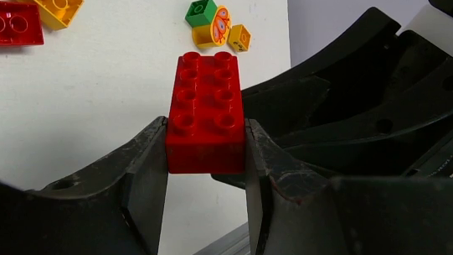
Could a parallel gripper set to 9 centimeters close around the green brick near column 202, row 12?
yes
What's the depth of the green brick near column 202, row 12 in this frame?
43.7 centimeters
